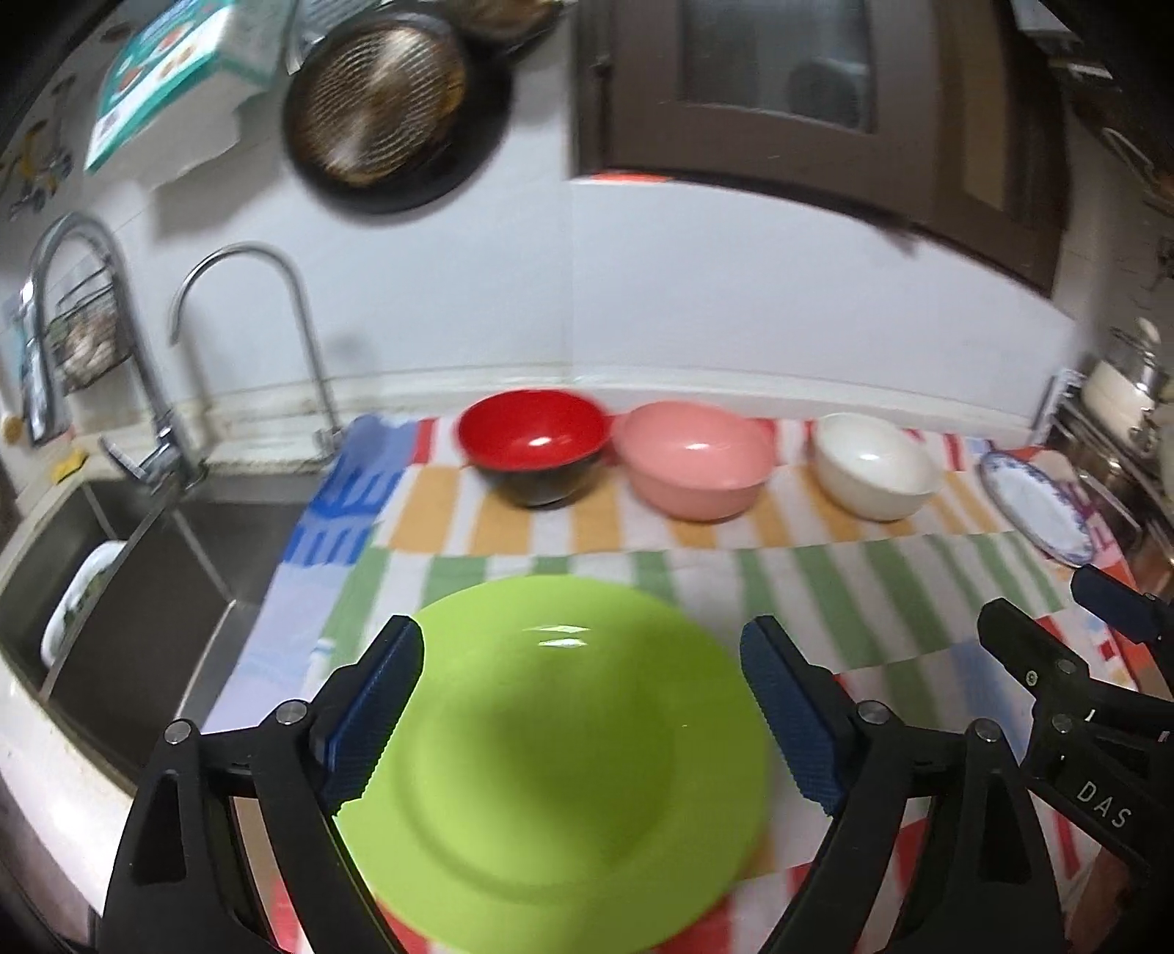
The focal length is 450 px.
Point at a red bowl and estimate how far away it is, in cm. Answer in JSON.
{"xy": [511, 432], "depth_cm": 37.0}
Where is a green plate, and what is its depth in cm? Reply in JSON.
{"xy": [569, 787], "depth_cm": 18.2}
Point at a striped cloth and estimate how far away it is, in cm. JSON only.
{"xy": [882, 604], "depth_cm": 26.4}
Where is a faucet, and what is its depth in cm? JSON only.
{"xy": [328, 439], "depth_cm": 35.9}
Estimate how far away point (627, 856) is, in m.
0.15
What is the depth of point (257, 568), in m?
0.32
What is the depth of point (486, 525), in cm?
33.3
